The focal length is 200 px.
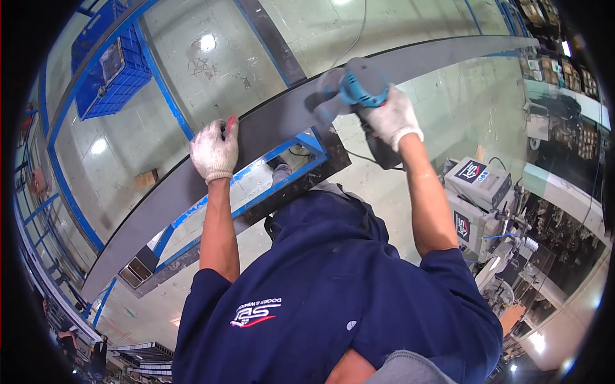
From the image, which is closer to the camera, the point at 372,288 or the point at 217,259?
the point at 372,288

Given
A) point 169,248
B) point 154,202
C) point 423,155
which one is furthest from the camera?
point 169,248

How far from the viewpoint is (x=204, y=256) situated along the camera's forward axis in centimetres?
32.4

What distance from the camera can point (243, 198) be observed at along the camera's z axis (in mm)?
1296

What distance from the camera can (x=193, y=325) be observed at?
0.543 feet

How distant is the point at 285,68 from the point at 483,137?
2739mm

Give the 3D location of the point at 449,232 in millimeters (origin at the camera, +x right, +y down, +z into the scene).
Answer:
(244, 74, 300)

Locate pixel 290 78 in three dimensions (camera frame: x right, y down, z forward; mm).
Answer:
(-68, -288, 438)

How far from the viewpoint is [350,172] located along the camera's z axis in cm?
149.2

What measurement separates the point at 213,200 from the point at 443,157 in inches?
82.05

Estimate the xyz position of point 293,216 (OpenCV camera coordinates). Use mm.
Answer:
(-57, 59, 482)

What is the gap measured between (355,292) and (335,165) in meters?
0.408

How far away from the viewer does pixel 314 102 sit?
0.424 m

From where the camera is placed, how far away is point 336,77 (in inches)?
15.49

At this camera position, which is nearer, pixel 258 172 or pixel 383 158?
pixel 383 158

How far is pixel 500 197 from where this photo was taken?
3.178 feet

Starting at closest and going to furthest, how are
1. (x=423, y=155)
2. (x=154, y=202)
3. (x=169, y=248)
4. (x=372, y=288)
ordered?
1. (x=372, y=288)
2. (x=423, y=155)
3. (x=154, y=202)
4. (x=169, y=248)

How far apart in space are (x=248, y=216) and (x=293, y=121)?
0.956 feet

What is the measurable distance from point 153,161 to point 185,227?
0.556 meters

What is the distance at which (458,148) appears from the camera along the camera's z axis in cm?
176.9

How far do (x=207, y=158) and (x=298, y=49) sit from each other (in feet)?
3.681

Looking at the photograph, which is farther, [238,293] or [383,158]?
[383,158]

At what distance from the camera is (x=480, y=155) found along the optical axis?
191.6 centimetres
